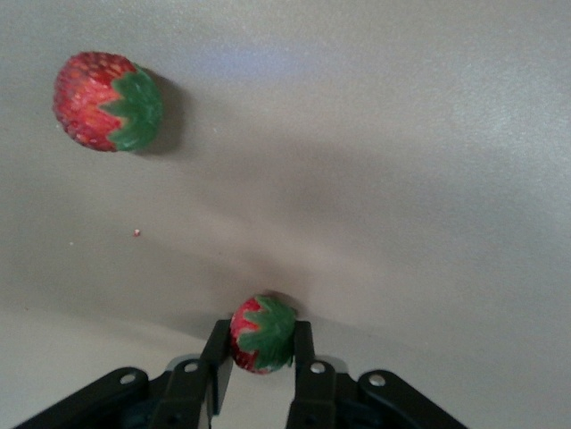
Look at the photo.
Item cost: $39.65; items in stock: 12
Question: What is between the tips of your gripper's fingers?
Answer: A strawberry.

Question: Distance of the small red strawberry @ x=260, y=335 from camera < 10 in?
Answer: yes

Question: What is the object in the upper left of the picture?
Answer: It is a red strawberry with a green leafy top.

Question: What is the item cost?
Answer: $39.65

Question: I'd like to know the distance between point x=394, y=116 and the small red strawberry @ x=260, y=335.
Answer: 4.0 in

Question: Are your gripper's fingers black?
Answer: Yes, they are.

